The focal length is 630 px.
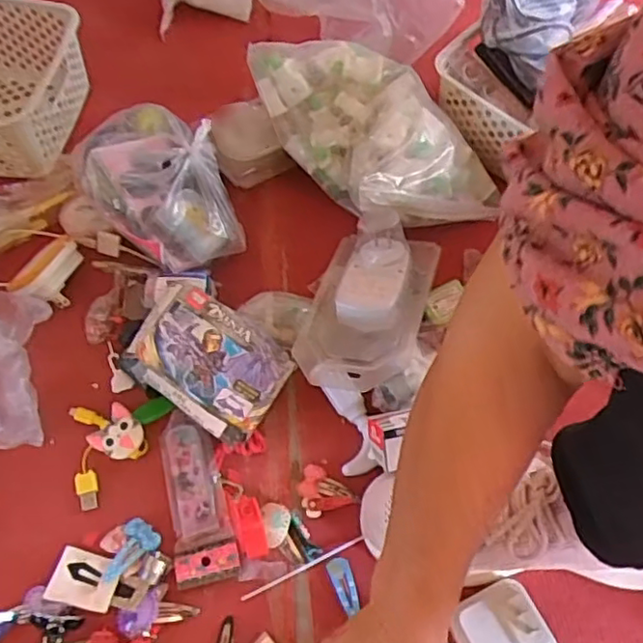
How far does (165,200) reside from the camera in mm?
591

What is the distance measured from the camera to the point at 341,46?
645 mm

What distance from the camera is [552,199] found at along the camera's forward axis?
0.188 meters

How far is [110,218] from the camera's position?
593mm

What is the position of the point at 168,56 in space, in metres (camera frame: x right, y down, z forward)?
(-0.205, -0.355, 0.845)

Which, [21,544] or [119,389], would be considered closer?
[21,544]

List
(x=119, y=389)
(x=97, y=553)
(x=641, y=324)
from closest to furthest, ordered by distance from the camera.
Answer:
(x=641, y=324), (x=97, y=553), (x=119, y=389)

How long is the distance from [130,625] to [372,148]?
451 millimetres

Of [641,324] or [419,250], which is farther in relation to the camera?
[419,250]

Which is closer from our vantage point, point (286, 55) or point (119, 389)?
point (119, 389)

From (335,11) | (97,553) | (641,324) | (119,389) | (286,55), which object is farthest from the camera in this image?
(335,11)

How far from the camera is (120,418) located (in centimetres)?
54.0

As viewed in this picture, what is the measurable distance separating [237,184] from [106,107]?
0.356 metres

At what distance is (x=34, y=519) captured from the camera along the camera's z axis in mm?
527

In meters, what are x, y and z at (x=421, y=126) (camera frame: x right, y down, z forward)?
(0.095, -0.185, 0.600)

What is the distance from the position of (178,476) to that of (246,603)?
115mm

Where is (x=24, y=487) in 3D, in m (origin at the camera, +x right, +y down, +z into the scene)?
(-0.254, 0.141, 0.538)

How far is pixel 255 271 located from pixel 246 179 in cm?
10.0

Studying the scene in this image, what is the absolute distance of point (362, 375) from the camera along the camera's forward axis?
50.4cm

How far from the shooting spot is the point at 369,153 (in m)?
0.589

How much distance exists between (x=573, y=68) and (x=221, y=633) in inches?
17.62

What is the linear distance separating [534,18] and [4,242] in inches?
22.14

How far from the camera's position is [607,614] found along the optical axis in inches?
18.83
